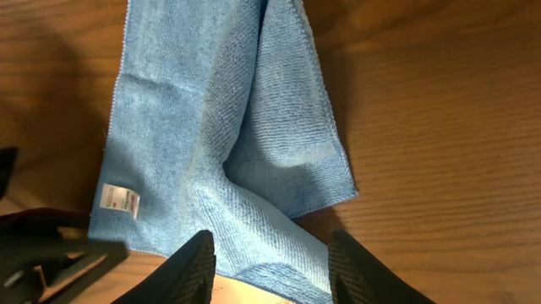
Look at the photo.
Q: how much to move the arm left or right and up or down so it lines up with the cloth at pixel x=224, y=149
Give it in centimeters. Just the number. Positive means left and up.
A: (+2.7, +0.2)
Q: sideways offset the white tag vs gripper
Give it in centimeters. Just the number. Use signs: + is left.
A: +13.1
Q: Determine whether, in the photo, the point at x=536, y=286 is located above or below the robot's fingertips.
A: below
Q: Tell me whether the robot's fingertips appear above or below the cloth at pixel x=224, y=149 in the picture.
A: below
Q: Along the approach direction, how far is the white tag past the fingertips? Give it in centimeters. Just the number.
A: 13.0
